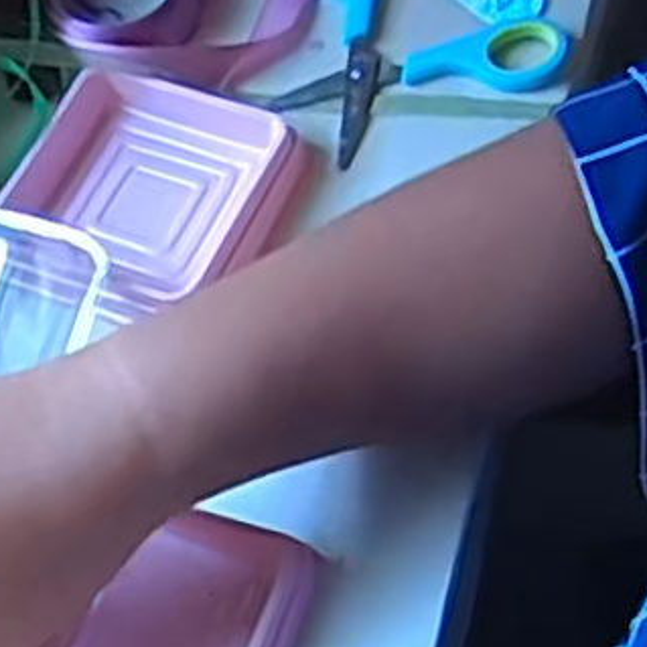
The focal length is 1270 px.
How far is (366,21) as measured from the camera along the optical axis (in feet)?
1.646

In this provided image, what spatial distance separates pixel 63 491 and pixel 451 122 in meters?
0.223

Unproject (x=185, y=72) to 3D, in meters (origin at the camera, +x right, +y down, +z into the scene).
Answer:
(-0.052, -0.095, 0.487)

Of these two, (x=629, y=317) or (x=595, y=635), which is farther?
(x=595, y=635)

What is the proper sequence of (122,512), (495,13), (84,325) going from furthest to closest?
(495,13), (84,325), (122,512)

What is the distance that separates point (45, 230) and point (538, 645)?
1.104 feet

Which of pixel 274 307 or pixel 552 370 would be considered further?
pixel 552 370

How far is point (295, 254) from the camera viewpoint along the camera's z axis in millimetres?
367

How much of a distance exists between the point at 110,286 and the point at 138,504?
119mm

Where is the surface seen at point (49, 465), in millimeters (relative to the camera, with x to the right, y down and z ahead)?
(-72, 37, 337)

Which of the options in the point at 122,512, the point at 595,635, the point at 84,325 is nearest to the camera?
the point at 122,512

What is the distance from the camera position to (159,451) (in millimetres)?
342

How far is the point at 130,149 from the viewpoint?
0.490 meters

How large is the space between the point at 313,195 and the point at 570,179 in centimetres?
12.1

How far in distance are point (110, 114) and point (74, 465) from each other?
0.198m

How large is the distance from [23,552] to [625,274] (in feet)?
0.628

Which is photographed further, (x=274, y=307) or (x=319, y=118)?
(x=319, y=118)

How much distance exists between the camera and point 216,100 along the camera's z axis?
47.5 centimetres

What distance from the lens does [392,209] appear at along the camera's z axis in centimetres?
38.3

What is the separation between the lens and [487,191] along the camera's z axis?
38.6cm

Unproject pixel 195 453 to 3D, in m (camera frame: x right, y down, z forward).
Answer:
(-0.034, 0.035, 0.346)

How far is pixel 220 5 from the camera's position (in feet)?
1.717

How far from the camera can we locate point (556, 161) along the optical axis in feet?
1.272
